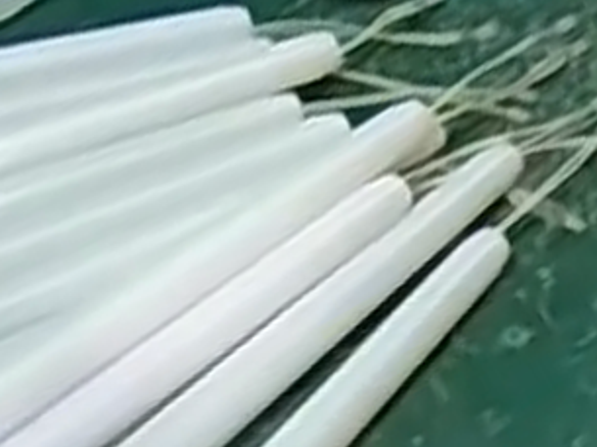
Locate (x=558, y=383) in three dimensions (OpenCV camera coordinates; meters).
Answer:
(0.064, 0.039, 0.371)

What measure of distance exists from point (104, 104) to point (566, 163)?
12.3 cm

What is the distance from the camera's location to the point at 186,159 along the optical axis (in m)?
0.400

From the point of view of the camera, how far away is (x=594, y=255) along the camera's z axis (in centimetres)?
39.1

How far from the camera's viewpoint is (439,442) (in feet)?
1.191

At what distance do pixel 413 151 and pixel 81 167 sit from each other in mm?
85

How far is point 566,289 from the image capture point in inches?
15.18

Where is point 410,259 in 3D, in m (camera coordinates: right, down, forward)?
(0.028, 0.009, 0.381)

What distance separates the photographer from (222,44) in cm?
42.4

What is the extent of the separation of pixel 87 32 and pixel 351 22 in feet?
0.238

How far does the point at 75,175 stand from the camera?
1.308 feet

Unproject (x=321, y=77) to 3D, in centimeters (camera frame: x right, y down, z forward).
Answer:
(0.6, -3.9, 41.5)

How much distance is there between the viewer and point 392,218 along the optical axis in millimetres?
381

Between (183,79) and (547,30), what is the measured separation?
0.102m

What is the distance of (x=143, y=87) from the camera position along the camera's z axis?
41.6cm

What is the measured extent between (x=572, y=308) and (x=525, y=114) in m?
0.060

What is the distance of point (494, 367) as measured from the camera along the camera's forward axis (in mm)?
375
